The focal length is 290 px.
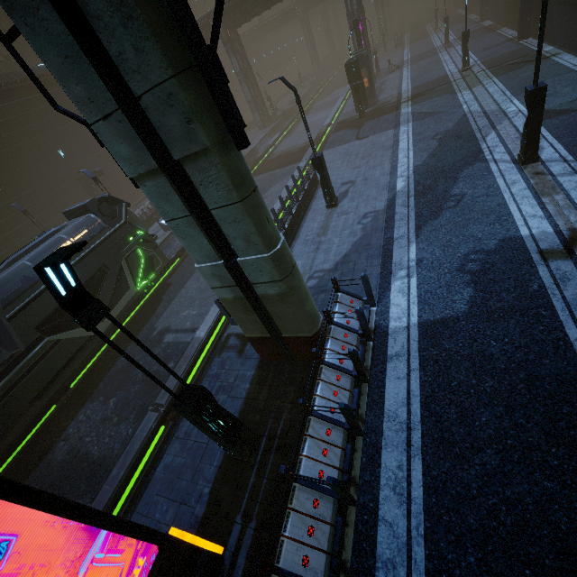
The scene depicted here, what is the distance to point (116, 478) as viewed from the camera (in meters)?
7.90

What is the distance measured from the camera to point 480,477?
4.81 metres

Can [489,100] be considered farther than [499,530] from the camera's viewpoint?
Yes

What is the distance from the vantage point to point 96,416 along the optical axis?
11.1 meters

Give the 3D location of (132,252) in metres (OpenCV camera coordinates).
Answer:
(-8.06, -1.85, 14.96)

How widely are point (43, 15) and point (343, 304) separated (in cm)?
745

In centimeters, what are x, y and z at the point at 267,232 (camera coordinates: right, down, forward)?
(-39, -104, 531)

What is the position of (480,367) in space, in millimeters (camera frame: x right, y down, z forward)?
(4055, 1662, 6078)

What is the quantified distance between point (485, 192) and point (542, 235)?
3086mm

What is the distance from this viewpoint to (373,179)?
1452cm

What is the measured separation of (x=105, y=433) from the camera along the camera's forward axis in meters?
10.3

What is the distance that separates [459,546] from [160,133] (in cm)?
766

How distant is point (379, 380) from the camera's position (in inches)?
264

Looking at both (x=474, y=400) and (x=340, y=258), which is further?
(x=340, y=258)

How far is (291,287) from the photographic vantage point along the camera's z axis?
6031 millimetres

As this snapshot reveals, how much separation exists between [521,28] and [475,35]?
35.3ft

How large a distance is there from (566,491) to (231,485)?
19.3 ft

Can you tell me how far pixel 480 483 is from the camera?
4754 mm

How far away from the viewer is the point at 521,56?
19.8 meters

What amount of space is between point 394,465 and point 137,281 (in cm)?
1428

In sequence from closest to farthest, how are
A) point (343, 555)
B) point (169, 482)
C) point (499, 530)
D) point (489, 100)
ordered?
point (499, 530) → point (343, 555) → point (169, 482) → point (489, 100)

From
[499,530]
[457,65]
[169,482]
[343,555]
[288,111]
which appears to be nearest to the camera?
[499,530]

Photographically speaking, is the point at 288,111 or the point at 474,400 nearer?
the point at 474,400
